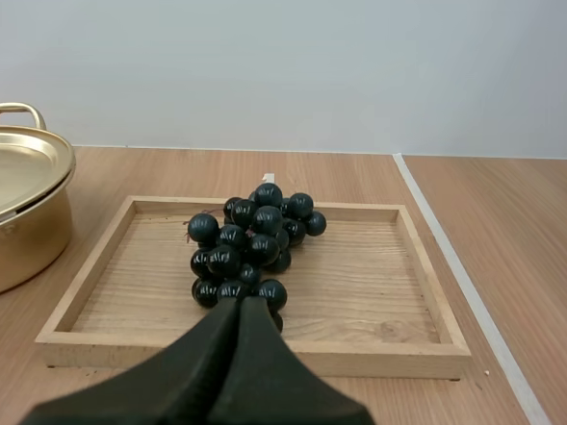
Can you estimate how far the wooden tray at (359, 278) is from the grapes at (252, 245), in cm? 9.6
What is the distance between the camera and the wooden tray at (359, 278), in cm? 29.4
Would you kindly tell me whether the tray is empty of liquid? Yes, no liquid is visible.
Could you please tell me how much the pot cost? I'm sorry, but I can't tell the pot's price from a photo.
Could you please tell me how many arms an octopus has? An octopus has eight arms.
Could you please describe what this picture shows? A bunch of dark grapes lies in a shallow wooden tray on a wood-grain table, with a gold-coloured pot at the left and a dark gripper in the foreground.
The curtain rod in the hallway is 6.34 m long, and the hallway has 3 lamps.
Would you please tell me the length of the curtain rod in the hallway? The curtain rod in the hallway is 6.34 m long.
